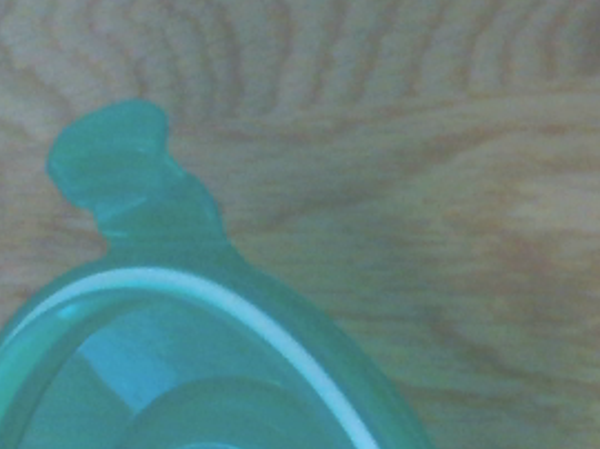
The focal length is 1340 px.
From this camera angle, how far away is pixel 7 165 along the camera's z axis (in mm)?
320

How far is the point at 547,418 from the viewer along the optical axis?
0.660ft

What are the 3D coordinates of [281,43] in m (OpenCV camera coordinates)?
(-0.003, -0.033, 0.248)

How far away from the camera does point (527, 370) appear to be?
20.4 centimetres

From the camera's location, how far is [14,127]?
31.8 cm

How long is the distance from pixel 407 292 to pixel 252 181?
0.045 metres

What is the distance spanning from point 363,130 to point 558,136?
0.139 ft

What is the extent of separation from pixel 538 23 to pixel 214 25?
0.264ft

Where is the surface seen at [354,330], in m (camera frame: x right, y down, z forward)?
(0.009, 0.018, 0.233)

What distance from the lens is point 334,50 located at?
237 mm

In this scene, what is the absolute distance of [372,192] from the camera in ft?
0.754

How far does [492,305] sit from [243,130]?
0.227ft

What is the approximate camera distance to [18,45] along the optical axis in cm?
31.7

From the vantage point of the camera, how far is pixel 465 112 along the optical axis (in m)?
0.214

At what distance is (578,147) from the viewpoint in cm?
19.7

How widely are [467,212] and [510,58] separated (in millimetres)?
25

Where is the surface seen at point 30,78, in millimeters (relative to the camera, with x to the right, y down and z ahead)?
(-61, -33, 313)
